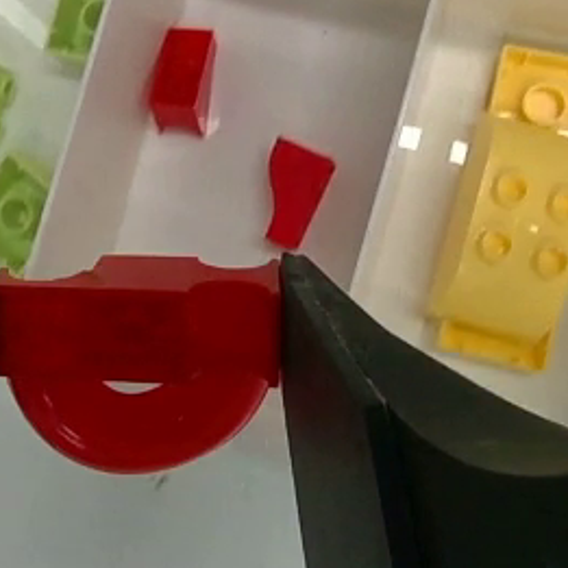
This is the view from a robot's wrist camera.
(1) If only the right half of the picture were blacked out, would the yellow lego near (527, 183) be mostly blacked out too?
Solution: Yes
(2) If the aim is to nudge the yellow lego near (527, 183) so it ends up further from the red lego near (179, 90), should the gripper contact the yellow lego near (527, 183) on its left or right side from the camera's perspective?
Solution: Left
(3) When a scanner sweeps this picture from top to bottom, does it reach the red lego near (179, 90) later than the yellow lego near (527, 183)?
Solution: No
